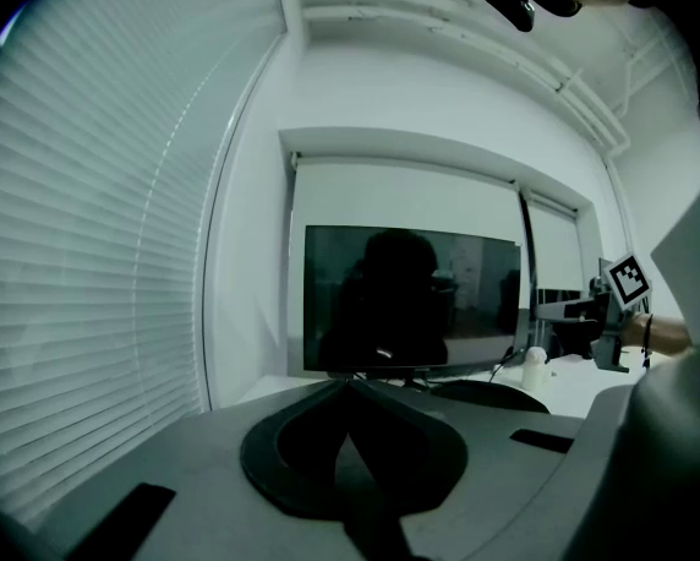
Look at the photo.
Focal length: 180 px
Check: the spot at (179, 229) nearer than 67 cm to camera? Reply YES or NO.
YES
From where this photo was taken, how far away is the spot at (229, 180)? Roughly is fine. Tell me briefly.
About 41 cm.
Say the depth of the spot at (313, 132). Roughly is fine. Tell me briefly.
The spot at (313, 132) sits about 70 cm away.
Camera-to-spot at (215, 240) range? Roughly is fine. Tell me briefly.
39 cm.
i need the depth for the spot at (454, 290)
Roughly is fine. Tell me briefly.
I'd say 45 cm.
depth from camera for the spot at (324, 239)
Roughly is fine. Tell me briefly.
Somewhere near 44 cm.
